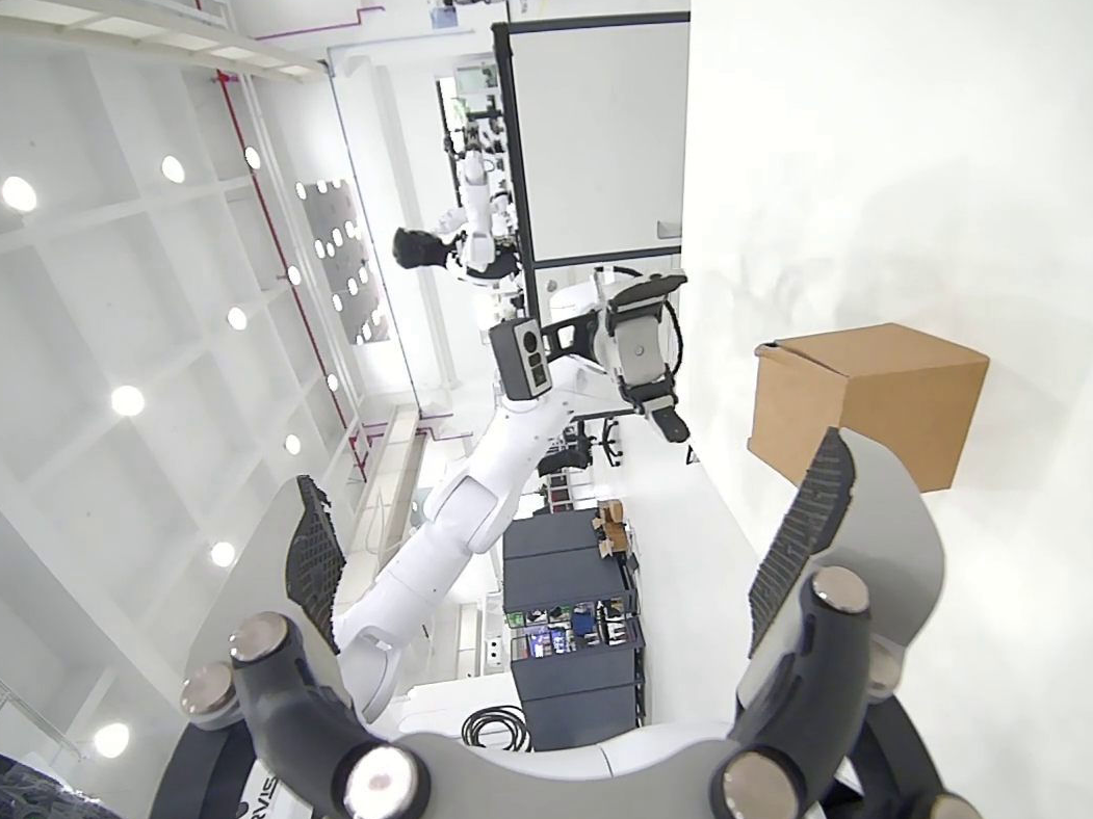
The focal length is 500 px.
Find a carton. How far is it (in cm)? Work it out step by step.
Pixel: (873, 408)
Edges: (755, 398), (974, 412)
Span in pixels = √((974 − 755)² + (412 − 398)²) = 219 px
Actual span ≈ 11.7 cm
Depth = focal length × actual span / span in pixels = 500 × 11.7 / 219 = 26.7 cm
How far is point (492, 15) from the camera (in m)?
4.472
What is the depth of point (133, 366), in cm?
358.9
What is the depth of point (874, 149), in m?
0.306
